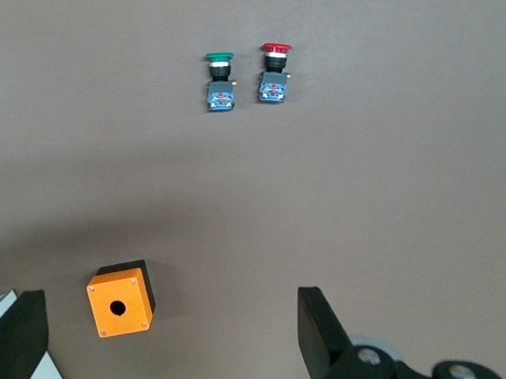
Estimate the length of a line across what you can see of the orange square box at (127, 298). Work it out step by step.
Actual size ≈ 8.3 cm
Edges: (91, 306), (150, 294)
Size in the image = √((150 - 91)² + (306 - 294)²) = 60 px
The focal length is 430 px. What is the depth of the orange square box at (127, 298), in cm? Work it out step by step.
Distance from the camera = focal length · actual size / size in the image = 430 · 8.3 / 60 = 59.5 cm
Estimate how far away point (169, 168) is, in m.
0.619
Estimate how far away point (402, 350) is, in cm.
63.5
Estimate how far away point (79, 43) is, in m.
0.603
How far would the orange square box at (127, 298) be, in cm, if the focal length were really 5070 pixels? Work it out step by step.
Distance from the camera = focal length · actual size / size in the image = 5070 · 8.3 / 60 = 701.4 cm
